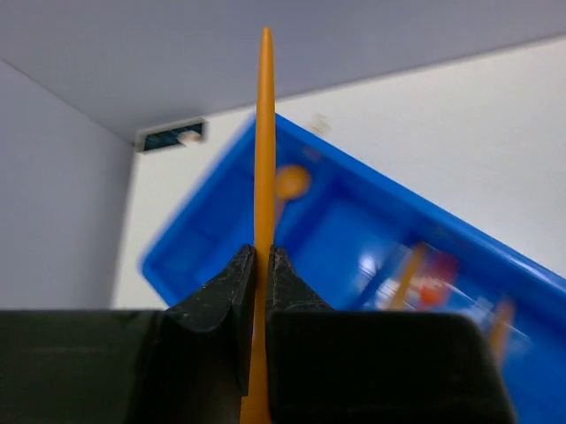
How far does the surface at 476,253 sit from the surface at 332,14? Around 24.7 cm, point to point.
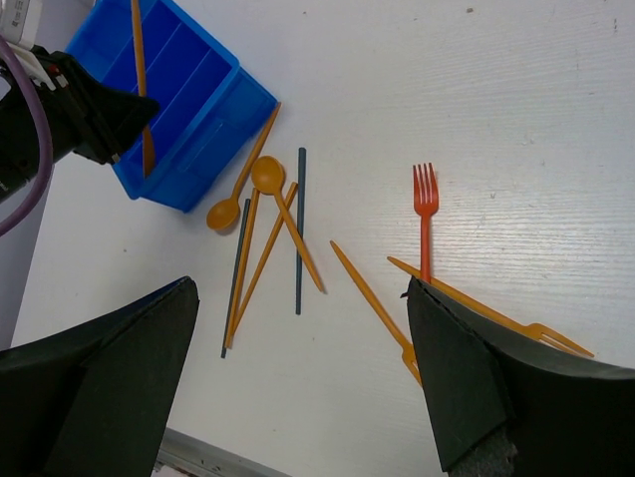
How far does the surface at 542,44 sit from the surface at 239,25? Around 39.2 cm, point to point.
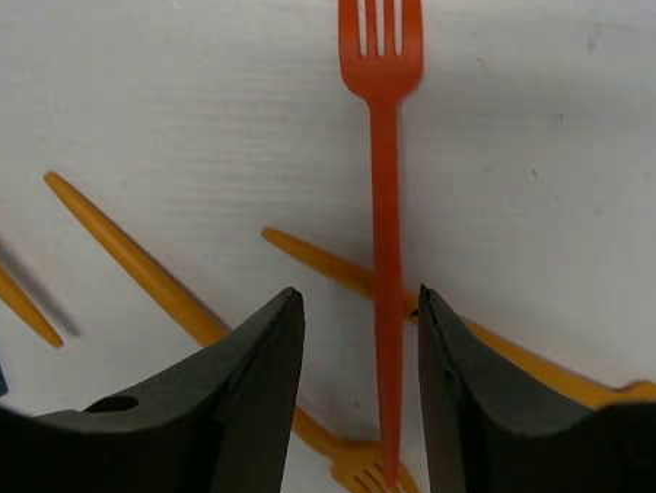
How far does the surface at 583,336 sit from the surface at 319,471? Around 10.6 cm, point to point.
